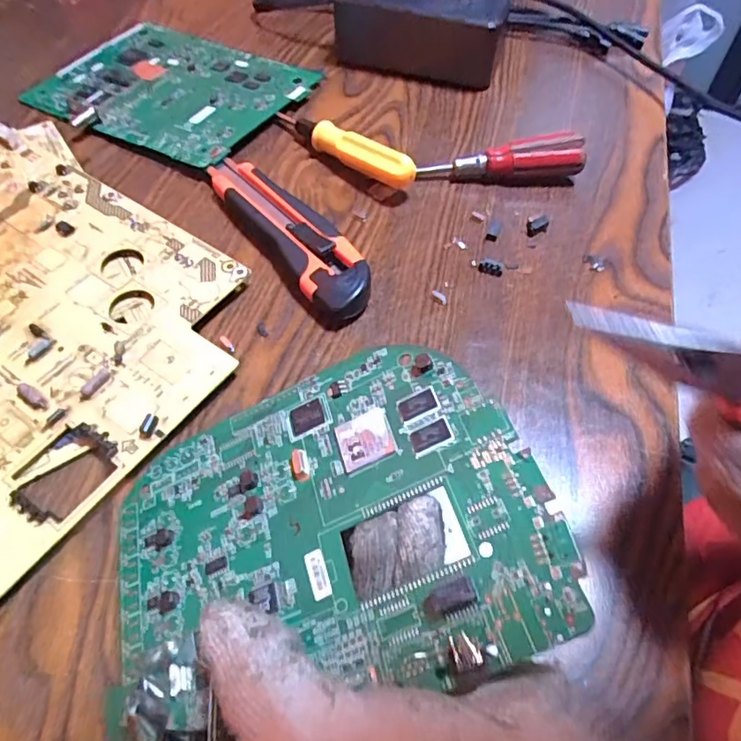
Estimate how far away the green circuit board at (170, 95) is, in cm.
43.7
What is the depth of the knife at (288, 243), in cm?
33.4
